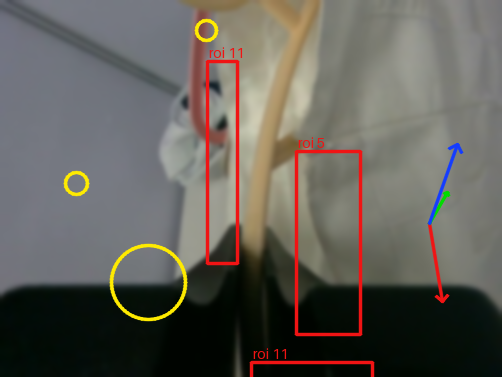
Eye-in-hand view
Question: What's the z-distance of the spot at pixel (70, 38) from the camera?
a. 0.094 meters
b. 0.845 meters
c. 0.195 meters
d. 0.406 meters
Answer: b

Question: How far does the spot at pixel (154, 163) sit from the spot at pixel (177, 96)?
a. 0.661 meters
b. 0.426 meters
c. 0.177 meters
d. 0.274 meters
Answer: d

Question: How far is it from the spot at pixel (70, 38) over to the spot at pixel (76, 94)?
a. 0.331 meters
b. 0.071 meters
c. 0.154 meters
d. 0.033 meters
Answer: c

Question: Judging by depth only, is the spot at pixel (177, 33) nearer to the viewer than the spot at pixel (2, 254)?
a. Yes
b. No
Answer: b

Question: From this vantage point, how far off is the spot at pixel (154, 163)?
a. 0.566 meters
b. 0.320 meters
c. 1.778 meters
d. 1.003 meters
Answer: d

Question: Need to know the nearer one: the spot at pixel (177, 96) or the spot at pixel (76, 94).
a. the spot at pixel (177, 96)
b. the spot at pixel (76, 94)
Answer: b

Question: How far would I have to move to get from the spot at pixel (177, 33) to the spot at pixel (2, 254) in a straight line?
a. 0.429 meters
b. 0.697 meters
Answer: b

